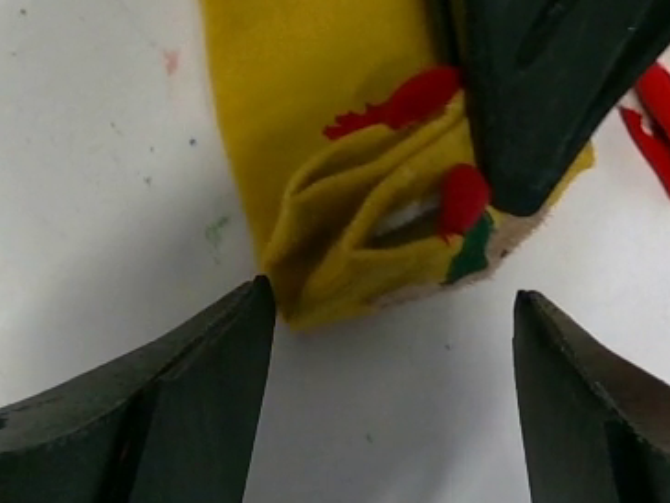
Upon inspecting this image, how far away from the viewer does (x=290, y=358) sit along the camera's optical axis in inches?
6.56

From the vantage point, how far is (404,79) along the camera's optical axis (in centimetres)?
16.3

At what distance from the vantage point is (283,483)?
0.16 m

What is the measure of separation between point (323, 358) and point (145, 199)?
53 mm

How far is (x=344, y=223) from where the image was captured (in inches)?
5.91

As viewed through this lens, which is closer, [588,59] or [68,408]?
[68,408]

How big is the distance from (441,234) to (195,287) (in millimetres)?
55

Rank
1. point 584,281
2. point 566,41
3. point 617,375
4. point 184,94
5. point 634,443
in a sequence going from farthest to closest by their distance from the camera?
point 584,281 > point 184,94 > point 566,41 > point 617,375 > point 634,443

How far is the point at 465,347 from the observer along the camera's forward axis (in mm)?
181

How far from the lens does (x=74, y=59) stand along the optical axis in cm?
15.7

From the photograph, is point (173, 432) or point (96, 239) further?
point (96, 239)

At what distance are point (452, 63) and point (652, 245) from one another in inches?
3.69

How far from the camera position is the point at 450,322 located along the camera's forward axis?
181 mm

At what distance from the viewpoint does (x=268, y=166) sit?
158mm

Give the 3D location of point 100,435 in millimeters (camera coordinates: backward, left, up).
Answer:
(-77, 24, -19)

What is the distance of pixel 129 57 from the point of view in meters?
0.16

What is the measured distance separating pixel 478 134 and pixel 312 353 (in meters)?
0.06

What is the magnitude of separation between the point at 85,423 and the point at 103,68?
3.92 inches

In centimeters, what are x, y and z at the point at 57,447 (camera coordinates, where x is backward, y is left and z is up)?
(-7.0, 2.5, -1.8)

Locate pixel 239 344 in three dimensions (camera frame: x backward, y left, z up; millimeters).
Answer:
(-127, 16, -16)

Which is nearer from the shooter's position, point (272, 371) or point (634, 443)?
point (634, 443)

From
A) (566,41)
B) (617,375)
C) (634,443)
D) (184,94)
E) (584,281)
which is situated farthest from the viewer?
(584,281)

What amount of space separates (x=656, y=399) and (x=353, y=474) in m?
0.10
